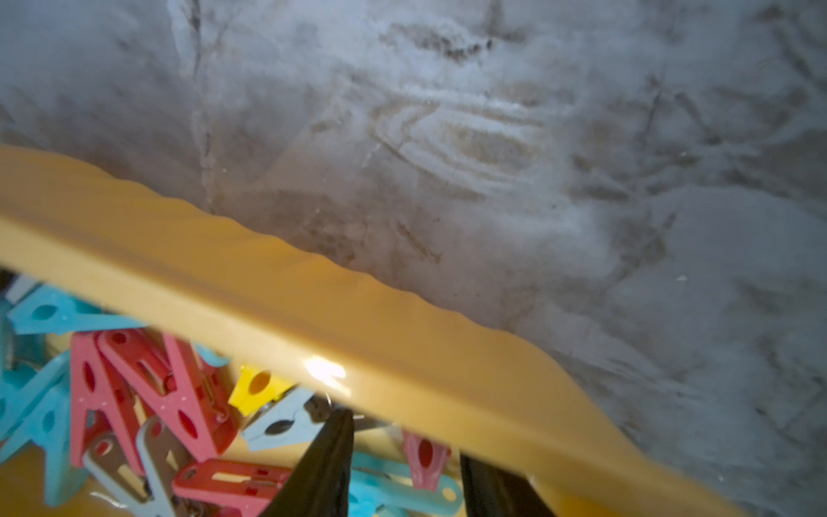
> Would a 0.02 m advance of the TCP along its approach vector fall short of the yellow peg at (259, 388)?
No
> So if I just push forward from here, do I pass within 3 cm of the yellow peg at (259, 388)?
No
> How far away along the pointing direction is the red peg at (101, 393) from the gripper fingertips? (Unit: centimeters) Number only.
0.8
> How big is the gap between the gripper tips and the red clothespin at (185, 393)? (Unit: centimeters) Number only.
7.7
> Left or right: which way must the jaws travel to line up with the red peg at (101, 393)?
left
